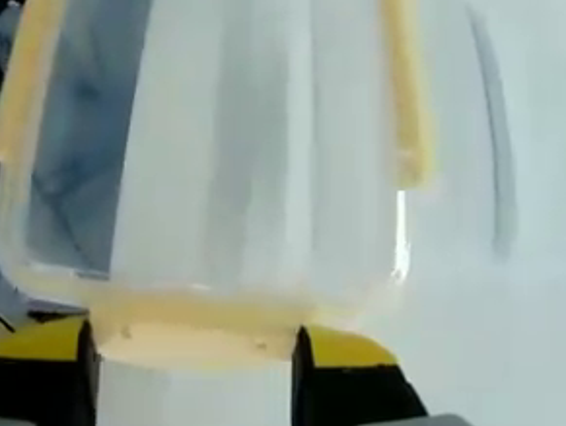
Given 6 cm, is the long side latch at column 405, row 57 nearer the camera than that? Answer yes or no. No.
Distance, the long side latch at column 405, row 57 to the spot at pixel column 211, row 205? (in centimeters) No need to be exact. 12 cm.
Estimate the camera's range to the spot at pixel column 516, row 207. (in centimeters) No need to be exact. 27 cm.
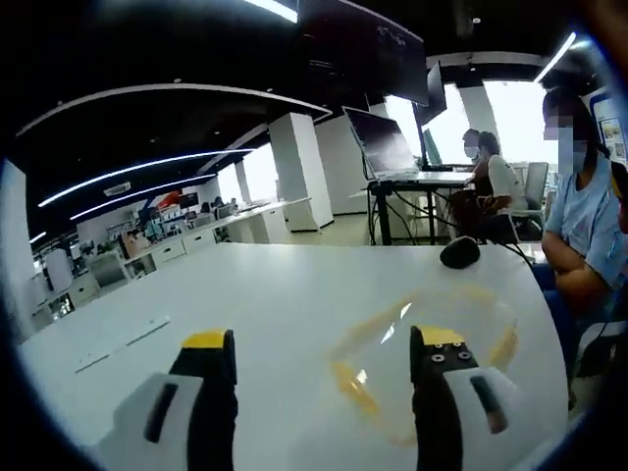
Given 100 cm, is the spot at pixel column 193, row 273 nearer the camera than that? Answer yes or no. Yes.
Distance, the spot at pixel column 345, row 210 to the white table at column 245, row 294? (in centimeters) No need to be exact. 442 cm.
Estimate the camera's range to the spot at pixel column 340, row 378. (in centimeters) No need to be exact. 16 cm.
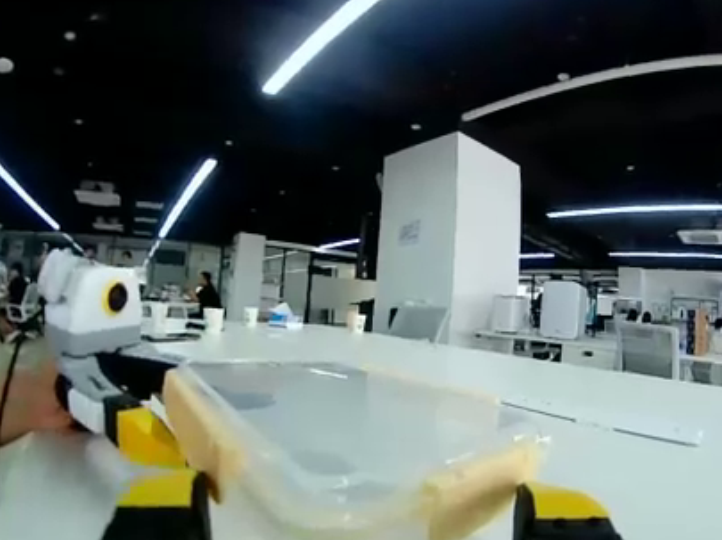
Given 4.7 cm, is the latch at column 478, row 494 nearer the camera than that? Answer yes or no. No.
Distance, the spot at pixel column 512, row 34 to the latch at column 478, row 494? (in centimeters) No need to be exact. 298 cm.
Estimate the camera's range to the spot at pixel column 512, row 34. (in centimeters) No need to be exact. 219 cm.
